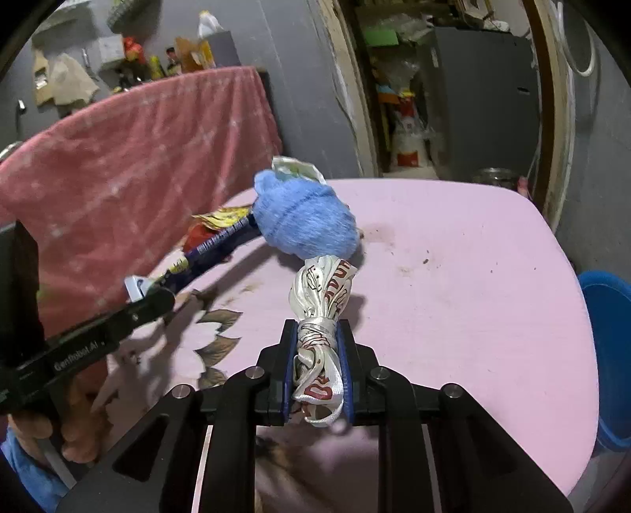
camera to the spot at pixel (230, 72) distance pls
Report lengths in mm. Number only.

404

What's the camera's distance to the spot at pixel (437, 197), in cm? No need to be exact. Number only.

24

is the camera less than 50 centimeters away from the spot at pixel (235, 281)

Yep.

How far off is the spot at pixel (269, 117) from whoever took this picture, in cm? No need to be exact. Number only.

56

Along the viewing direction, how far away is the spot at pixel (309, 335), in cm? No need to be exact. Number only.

11

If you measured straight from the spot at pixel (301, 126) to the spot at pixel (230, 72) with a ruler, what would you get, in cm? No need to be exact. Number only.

30

